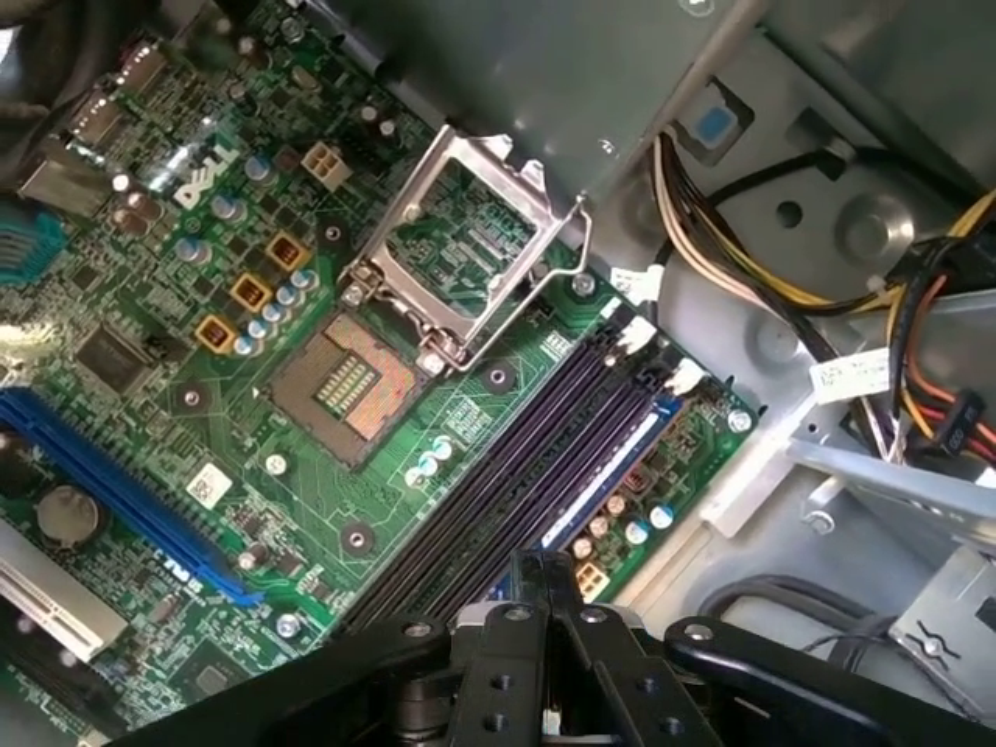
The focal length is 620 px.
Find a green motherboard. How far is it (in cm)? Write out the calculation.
Location: (129, 338)
Endpoints: (68, 241), (407, 536)
Apparent size = sqrt((407 - 68)^2 + (536 - 241)^2) = 449 px
True size: about 15.6 cm
Distance from the camera = focal length * true size / apparent size = 620 * 15.6 / 449 = 21.5 cm
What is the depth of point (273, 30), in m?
0.209
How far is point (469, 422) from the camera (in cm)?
21.5
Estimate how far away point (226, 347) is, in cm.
20.6
